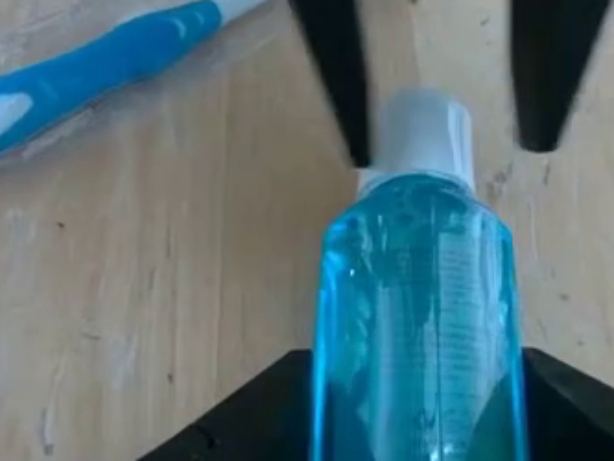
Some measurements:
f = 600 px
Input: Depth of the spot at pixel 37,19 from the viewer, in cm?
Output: 15.1cm, roughly.
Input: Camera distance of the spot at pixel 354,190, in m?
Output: The depth is 0.134m.
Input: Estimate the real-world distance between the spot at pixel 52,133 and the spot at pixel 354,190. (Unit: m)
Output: Straight line: 0.067m.
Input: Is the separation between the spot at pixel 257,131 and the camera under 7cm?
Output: No.
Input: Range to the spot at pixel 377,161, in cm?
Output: Estimated at 10.9cm.
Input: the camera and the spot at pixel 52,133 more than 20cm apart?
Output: No.
